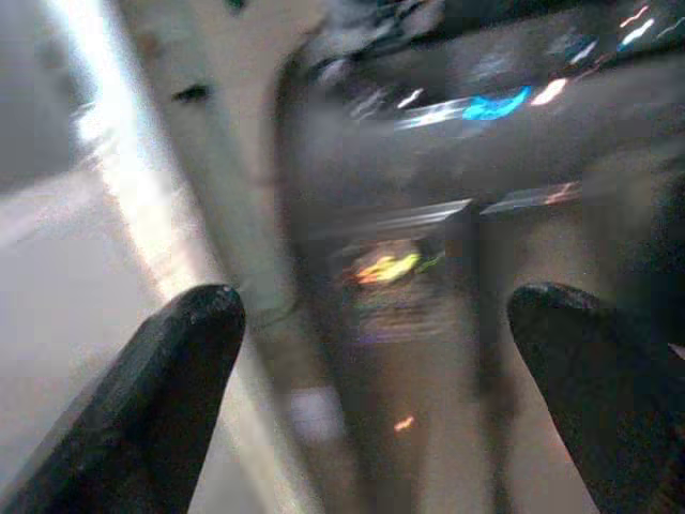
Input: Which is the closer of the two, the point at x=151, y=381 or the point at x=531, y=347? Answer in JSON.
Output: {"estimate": "point at x=151, y=381"}
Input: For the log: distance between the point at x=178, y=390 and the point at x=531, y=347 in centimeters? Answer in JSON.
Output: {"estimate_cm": 7.2}
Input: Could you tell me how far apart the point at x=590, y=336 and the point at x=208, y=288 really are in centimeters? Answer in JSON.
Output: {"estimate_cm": 7.5}
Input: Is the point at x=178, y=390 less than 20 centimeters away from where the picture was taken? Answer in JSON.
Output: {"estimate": true}
